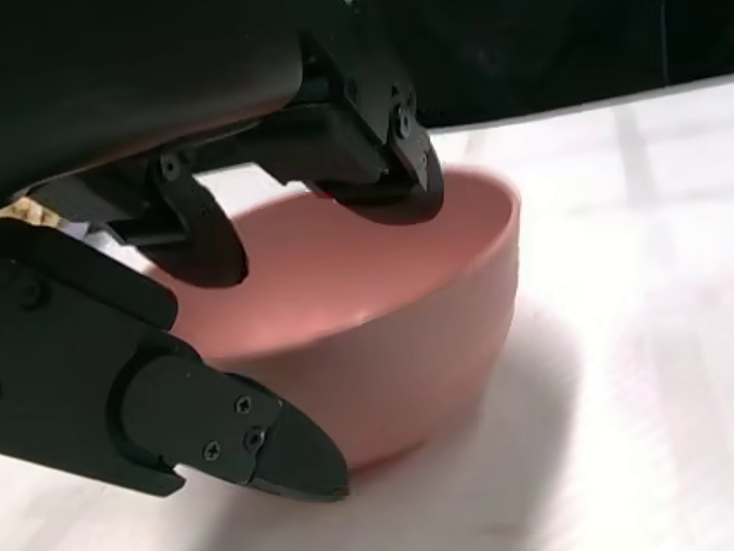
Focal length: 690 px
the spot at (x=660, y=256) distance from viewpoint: 27.4 cm
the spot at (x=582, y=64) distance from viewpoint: 76.0 cm
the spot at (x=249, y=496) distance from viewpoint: 20.5 cm
